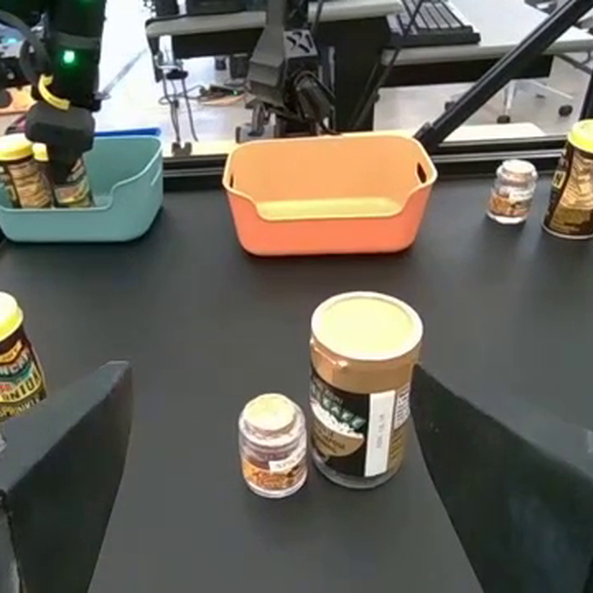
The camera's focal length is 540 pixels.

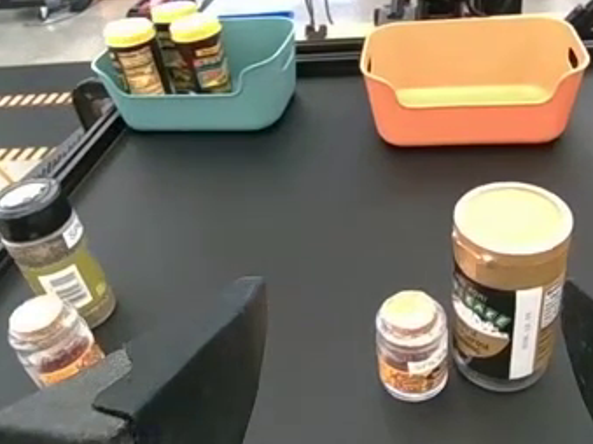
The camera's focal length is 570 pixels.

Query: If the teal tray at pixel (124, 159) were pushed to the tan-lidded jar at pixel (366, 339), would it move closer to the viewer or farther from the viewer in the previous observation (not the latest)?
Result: closer
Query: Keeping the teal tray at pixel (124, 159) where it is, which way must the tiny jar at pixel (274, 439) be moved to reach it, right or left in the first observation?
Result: left
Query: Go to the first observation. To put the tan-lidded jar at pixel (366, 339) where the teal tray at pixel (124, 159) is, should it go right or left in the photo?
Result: left
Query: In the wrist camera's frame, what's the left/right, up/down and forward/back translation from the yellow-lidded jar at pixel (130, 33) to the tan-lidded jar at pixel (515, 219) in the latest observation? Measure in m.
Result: right by 0.315, then down by 0.187, then back by 0.289
